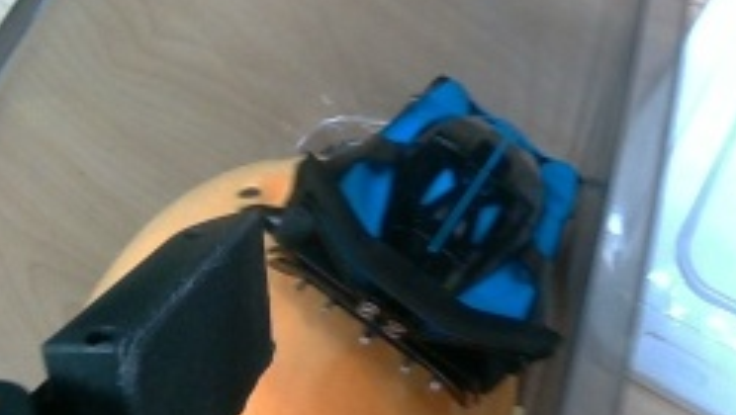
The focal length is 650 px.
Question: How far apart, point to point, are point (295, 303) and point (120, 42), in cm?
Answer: 24.4 cm

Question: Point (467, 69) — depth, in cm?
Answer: 29.3 cm

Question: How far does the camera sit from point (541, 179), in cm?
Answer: 16.5 cm

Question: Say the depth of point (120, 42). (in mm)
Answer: 345 mm

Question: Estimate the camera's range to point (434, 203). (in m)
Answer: 0.158 m

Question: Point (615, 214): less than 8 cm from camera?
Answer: No

